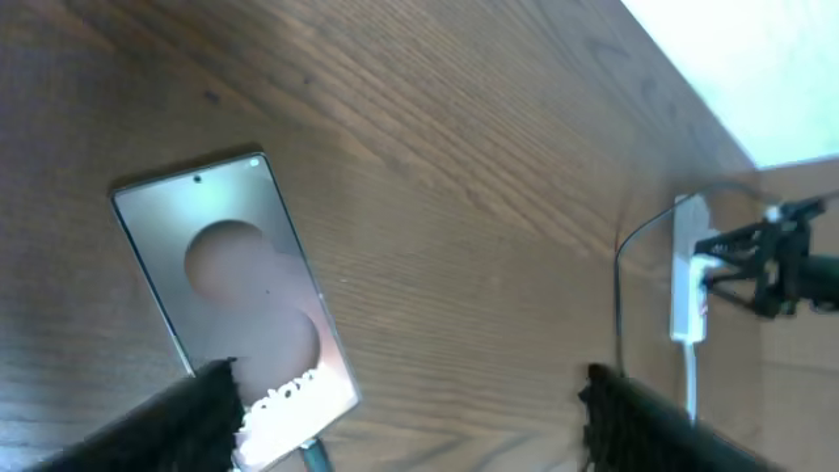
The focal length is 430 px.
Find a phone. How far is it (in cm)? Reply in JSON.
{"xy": [205, 222], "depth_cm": 21.5}
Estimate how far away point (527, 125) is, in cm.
40.7
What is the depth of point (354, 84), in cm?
28.9
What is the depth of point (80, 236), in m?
0.19
